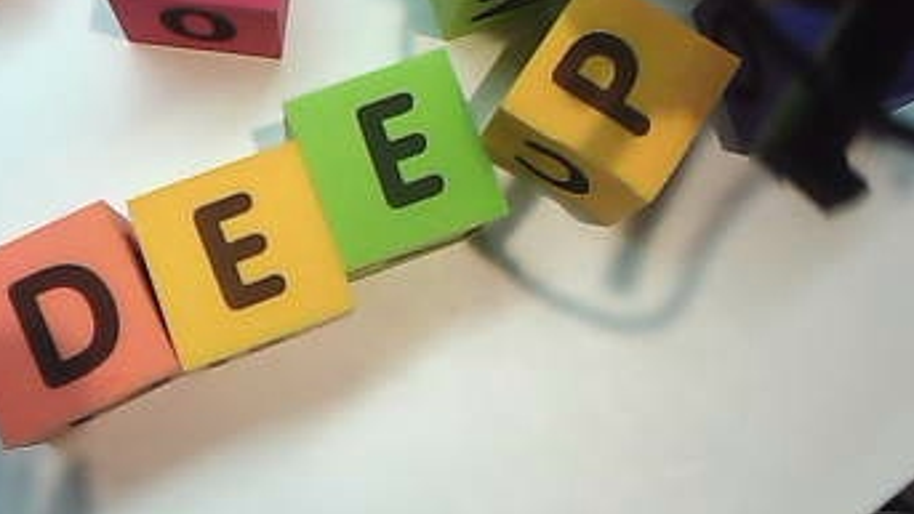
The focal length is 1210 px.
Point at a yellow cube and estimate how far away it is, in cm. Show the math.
Location: (622, 83)
Opposite edges: (548, 194), (668, 14)
Apparent size = sqrt((668 - 548)^2 + (194 - 14)^2) = 216 px
Physical size: about 6.6 cm
Distance = focal length * physical size / apparent size = 1210 * 6.6 / 216 = 37.0 cm
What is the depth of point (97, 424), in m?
0.37
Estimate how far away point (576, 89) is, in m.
0.34
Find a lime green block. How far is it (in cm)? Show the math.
Location: (395, 158)
Opposite edges: (361, 74), (428, 245)
Apparent size = sqrt((428 - 361)^2 + (245 - 74)^2) = 184 px
Physical size: about 5.2 cm
Distance = focal length * physical size / apparent size = 1210 * 5.2 / 184 = 34.2 cm
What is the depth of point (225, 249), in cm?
33.0
